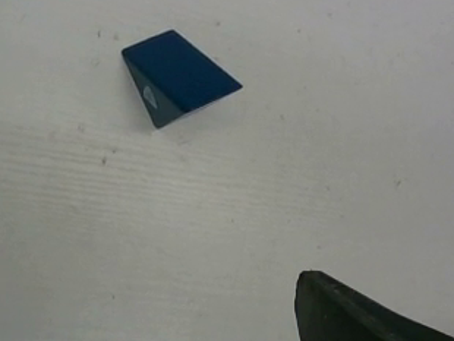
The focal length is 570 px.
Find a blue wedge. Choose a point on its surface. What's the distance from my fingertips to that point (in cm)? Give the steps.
Where the fingertips would meet: pixel (118, 311), depth ≈ 14.8 cm
Blue wedge: pixel (180, 76), depth ≈ 24.9 cm
Ahead = object depth − fingertip depth = 24.9 − 14.8 = 10.1 cm
Right of the fingertips ≈ 2.2 cm
Down from the fingertips ≈ -8.5 cm
Distance = √(ahead² + right² + down²) = √(10.1² + 2.2² + (-8.5)²) = 13.4 cm
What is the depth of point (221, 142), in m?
0.281
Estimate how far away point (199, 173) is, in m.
0.277
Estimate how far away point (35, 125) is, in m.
0.256
